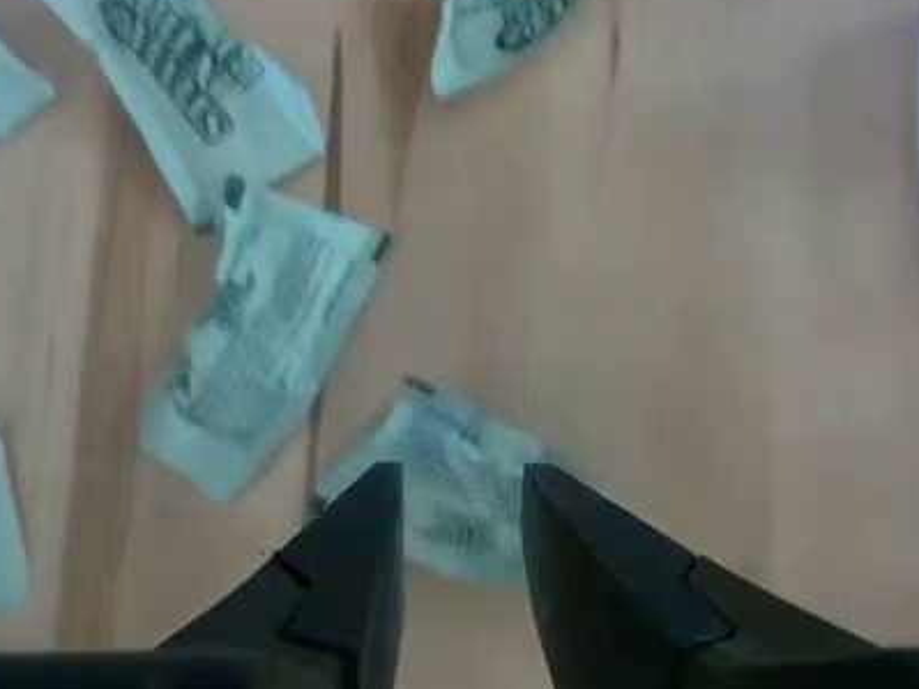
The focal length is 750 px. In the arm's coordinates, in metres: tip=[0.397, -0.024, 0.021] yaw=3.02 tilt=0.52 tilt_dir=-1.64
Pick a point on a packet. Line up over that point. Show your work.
Packet: at (302, 254)
Going straight down, the gripper lands at: (469, 501)
Error right in the image ~ -0.031 m
Error up in the image ~ 0.045 m
Image right, in the arm's axes = (cos(yaw), sin(yaw)) = (cos(3.02), sin(3.02)) = (-0.993, 0.121)
Image up, in the arm's axes = (-sin(yaw), cos(yaw)) = (-0.121, -0.993)
Move = error right * image right + error up * image up = -0.031 * (-0.993, 0.121) + 0.045 * (-0.121, -0.993) = (0.025, -0.048) m
Target = tip + move = (0.397, -0.024) + (0.025, -0.048) = (0.422, -0.072) m
Distance to move = sqrt(0.025**2 + (-0.048)**2) = 0.054 m
Lined up before moving (within 0.02 m)? 0.054 >= 0.02, so no
